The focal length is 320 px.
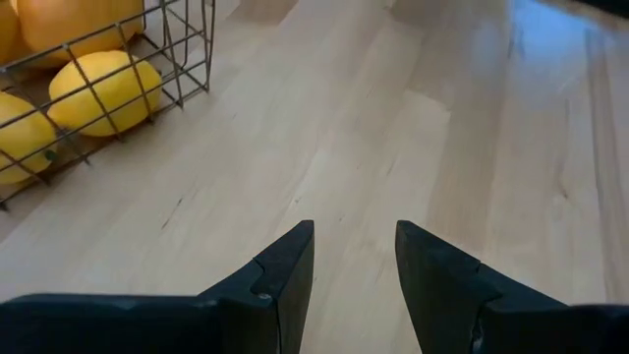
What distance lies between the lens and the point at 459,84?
0.325m

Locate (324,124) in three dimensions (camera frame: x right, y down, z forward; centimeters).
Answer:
(0.6, -4.7, 27.2)

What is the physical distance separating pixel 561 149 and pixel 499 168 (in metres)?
0.081

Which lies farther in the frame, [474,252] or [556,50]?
[556,50]

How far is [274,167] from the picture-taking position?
9.61 inches

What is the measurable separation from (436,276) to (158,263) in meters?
0.182

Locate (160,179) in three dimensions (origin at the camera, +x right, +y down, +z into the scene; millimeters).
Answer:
(-111, 0, 225)

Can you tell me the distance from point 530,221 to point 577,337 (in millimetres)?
266

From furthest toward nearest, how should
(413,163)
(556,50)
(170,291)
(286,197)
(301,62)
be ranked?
(556,50) > (301,62) > (413,163) > (286,197) > (170,291)

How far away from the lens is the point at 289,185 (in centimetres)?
23.9

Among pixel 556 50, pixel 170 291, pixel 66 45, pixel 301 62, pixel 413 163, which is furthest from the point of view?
pixel 556 50

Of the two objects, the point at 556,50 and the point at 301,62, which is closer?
the point at 301,62

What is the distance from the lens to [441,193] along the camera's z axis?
25.7cm

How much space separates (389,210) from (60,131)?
226mm

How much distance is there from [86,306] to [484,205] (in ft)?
0.906

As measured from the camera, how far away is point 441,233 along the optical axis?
0.240m

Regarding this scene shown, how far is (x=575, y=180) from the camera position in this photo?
0.289m

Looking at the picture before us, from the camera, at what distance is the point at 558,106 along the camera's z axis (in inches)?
13.18

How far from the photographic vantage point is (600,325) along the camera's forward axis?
0.034 metres

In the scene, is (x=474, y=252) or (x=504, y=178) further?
(x=504, y=178)

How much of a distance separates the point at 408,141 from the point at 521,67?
0.640ft

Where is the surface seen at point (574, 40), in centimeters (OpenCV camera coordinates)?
(32.9, -17.7, 40.3)

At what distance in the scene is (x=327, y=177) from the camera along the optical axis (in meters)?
0.247
